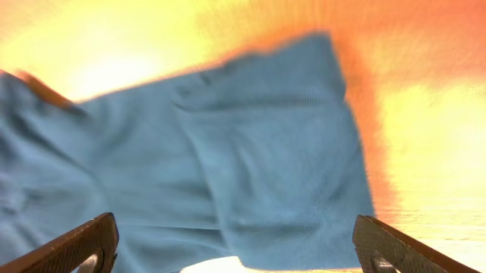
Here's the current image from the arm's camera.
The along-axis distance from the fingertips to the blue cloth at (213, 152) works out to 13.5 centimetres.
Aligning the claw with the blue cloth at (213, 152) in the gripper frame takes 2.6 centimetres left and 4.1 centimetres down.
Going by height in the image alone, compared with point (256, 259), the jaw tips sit higher.
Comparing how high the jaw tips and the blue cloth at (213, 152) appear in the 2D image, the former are lower.
